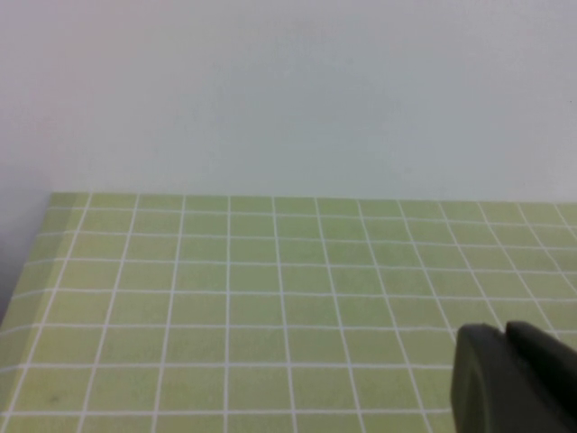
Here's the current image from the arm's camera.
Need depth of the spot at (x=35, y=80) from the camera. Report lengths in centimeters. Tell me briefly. From the viewpoint of this photo, the spot at (x=35, y=80) is 64.6 centimeters away.
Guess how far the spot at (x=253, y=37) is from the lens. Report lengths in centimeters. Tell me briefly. Along the camera's viewing axis, the spot at (x=253, y=37) is 63.2 centimeters out.
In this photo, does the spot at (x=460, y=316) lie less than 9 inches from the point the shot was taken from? No.
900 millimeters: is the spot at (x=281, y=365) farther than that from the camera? No.
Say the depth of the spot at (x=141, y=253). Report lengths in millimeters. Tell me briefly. The distance from the camera to the spot at (x=141, y=253) is 644 millimeters.
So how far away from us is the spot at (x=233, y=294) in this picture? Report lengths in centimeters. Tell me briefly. The distance between the lens and the spot at (x=233, y=294) is 59.8 centimeters.
